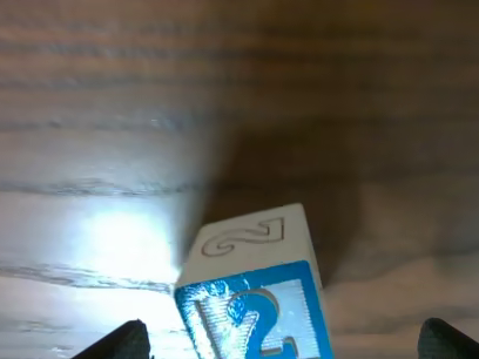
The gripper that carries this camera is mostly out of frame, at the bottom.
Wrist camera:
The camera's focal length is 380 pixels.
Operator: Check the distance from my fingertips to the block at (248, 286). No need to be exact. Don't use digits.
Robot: One inch.
